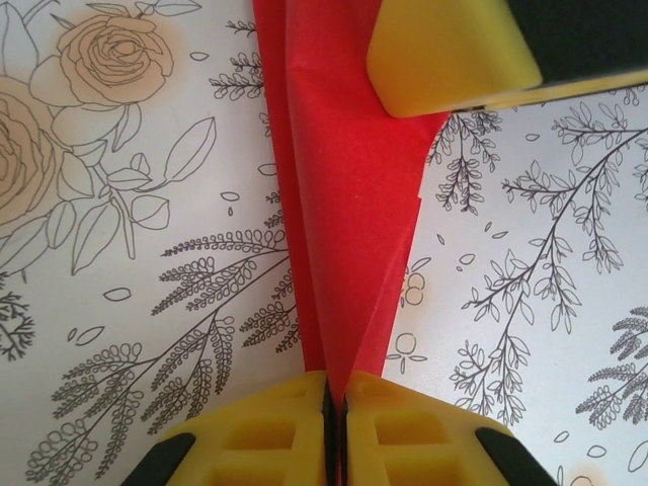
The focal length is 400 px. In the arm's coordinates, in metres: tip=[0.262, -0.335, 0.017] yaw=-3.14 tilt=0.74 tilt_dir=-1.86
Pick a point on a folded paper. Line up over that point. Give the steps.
Folded paper: pixel (344, 203)
Going straight down, the gripper lands at: (331, 386)
Error right in the picture ≈ 0.000 m
Error up in the picture ≈ 0.043 m
Picture right, in the arm's axes = (cos(yaw), sin(yaw)) = (cos(-3.14), sin(-3.14)) = (-1.000, -0.002)
Picture up, in the arm's axes = (-sin(yaw), cos(yaw)) = (0.002, -1.000)
Move = error right × picture right + error up × picture up = 0.000 × (-1.000, -0.002) + 0.043 × (0.002, -1.000) = (0.000, -0.043) m
Target = tip + move = (0.262, -0.335) + (0.000, -0.043) = (0.262, -0.378) m
Distance to move = √(0.000² + (-0.043)²) = 0.043 m
Lined up before moving (within 0.02 m)? 0.043 ≥ 0.02, so no
